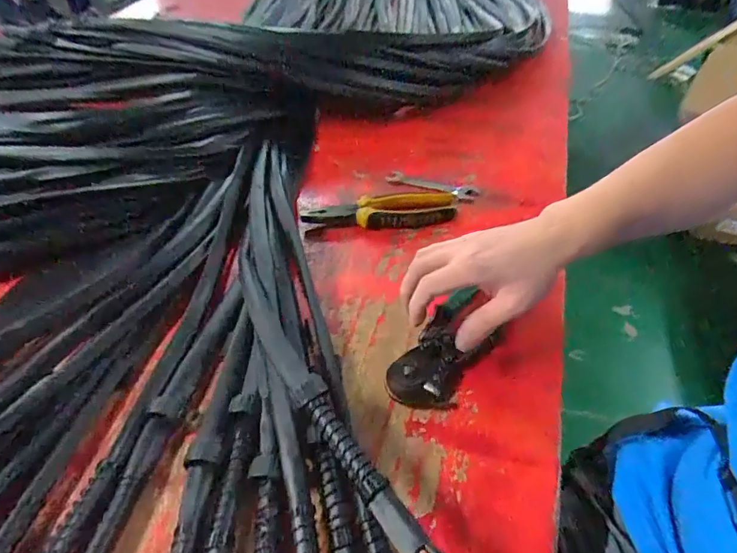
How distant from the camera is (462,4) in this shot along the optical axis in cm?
115.3

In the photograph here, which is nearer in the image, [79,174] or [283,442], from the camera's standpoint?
[283,442]

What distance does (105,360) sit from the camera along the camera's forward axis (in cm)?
46.9

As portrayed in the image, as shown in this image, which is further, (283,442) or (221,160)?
(221,160)

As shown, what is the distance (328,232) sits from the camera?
62.0 centimetres

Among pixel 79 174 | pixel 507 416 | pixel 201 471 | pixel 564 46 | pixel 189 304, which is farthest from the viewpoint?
pixel 564 46

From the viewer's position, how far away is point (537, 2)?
1.34 m

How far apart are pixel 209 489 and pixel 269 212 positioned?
0.33 m

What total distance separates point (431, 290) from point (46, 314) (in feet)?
1.32

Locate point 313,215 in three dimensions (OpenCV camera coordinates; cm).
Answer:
(-7.0, -7.9, 62.3)

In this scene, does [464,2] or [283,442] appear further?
[464,2]

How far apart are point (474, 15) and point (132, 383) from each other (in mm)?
1110

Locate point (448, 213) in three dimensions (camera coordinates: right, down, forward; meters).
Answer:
(0.106, -0.083, 0.624)

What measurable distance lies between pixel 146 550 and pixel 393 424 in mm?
211

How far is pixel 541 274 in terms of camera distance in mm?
427

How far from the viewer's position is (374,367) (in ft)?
1.54

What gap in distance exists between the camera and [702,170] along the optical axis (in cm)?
44.5

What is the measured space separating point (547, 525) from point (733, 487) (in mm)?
136

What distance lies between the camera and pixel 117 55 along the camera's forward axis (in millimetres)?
869

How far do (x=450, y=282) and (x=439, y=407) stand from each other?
116mm

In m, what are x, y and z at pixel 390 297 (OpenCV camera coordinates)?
(0.025, 0.024, 0.538)

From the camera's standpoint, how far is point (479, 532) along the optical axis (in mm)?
370

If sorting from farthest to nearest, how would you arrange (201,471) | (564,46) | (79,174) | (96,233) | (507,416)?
1. (564,46)
2. (79,174)
3. (96,233)
4. (507,416)
5. (201,471)
